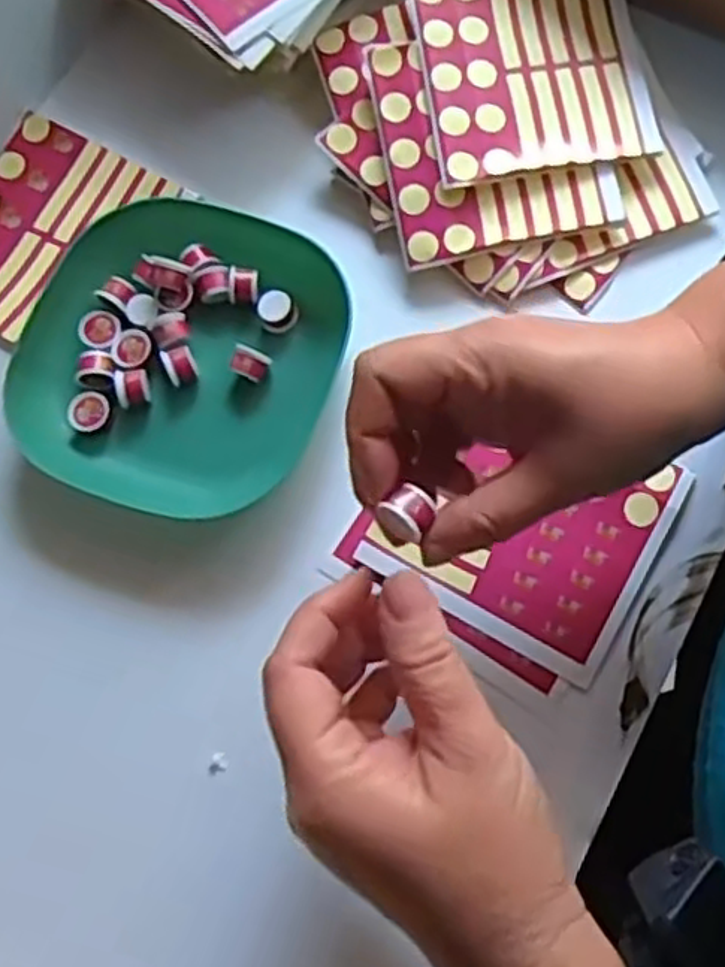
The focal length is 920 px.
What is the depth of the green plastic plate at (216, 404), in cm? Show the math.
Opposite edges: (242, 211), (120, 507)
Physical size ≈ 14.2 cm
Apparent size = √((242 - 120)² + (507 - 211)²) = 320 px
Distance = focal length · physical size / apparent size = 920 · 14.2 / 320 = 40.8 cm
